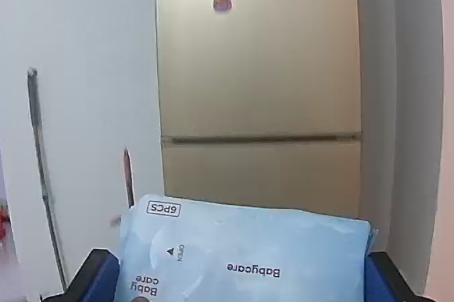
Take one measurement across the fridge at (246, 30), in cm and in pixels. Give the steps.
Actual size: about 51.0 cm
Opposite edges: (157, 33), (359, 28)
Apparent size = sqrt((359 - 157)^2 + (33 - 28)^2) = 202 px
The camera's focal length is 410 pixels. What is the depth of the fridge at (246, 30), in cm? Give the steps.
Distance = focal length * actual size / apparent size = 410 * 51.0 / 202 = 103.5 cm
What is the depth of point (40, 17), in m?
1.55
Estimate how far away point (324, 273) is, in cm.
10.6
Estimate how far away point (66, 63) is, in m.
1.58
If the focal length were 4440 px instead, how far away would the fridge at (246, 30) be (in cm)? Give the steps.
Distance = focal length * actual size / apparent size = 4440 * 51.0 / 202 = 1121.0 cm
